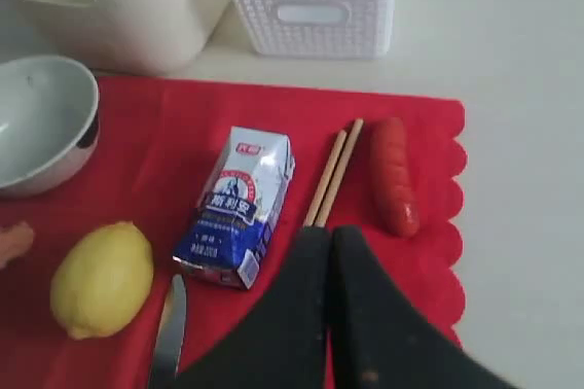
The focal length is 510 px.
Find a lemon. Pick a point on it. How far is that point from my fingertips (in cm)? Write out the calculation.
Where the fingertips would meet: at (333, 265), depth ≈ 12.0 cm
Lemon: at (104, 278), depth ≈ 30.5 cm
Ahead = object depth − fingertip depth = 30.5 − 12.0 = 18.5 cm
Right of the fingertips ≈ -13.4 cm
Down from the fingertips ≈ 5.9 cm
Total distance = √(ahead² + right² + down²) = √(18.5² + (-13.4)² + 5.9²) = 23.6 cm
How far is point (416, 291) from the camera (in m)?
0.331
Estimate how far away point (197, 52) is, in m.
0.483
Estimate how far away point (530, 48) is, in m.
0.454
